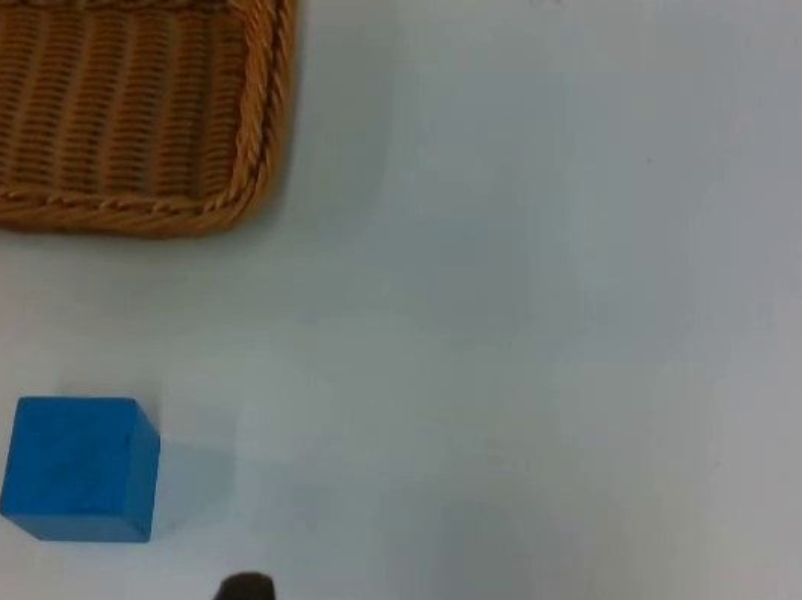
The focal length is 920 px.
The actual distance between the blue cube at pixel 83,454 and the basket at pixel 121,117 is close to 20.0 centimeters.
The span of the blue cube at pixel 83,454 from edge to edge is 6.1 centimeters.
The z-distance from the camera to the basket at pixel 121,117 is 47.7 centimeters.
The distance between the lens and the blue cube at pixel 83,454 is 36.7 centimeters.
